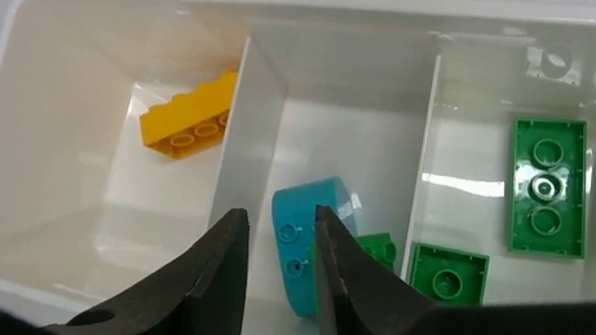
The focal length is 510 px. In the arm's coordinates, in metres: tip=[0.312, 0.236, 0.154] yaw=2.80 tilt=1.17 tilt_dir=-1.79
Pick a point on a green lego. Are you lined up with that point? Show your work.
Green lego: pixel (550, 148)
Where the gripper would land if lowered straight down: (360, 253)
Error right in the picture ≈ 0.095 m
Error up in the picture ≈ 0.044 m
Picture right, in the arm's axes = (cos(yaw), sin(yaw)) = (cos(2.80), sin(2.80)) = (-0.942, 0.335)
Picture up, in the arm's axes = (-sin(yaw), cos(yaw)) = (-0.335, -0.942)
Move = error right × picture right + error up × picture up = 0.095 × (-0.942, 0.335) + 0.044 × (-0.335, -0.942) = (-0.104, -0.010) m
Goal = tip + move = (0.312, 0.236) + (-0.104, -0.010) = (0.208, 0.226) m
Distance to move = √((-0.104)² + (-0.010)²) = 0.104 m
Lined up (within 0.02 m)? 0.104 ≥ 0.02, so no
